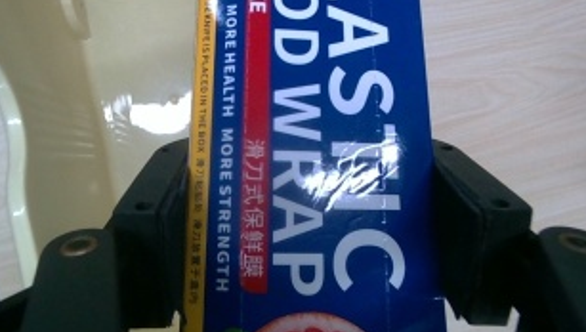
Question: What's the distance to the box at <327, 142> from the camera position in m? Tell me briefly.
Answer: Maybe 0.090 m.

